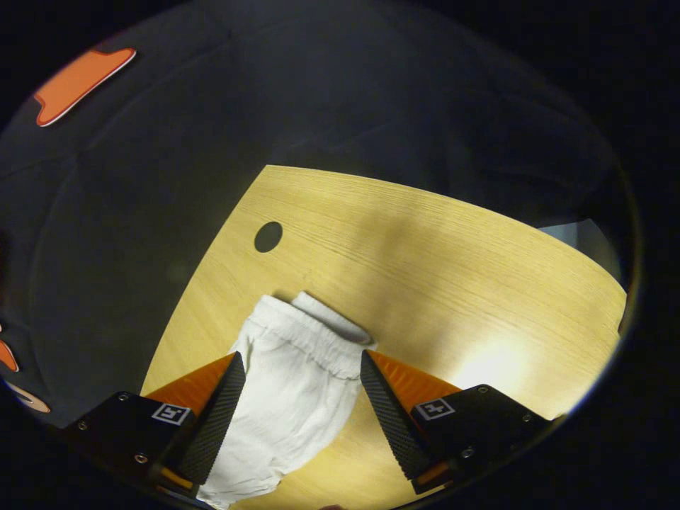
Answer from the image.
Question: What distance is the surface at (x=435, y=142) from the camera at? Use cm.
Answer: 47.5 cm.

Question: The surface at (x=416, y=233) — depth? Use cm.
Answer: 23.5 cm.

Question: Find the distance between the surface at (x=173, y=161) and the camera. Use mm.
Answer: 261 mm.

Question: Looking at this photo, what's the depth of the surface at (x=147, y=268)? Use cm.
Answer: 29.1 cm.

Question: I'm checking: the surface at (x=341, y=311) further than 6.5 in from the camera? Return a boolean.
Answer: True

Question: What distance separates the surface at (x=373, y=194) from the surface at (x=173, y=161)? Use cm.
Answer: 31.3 cm.

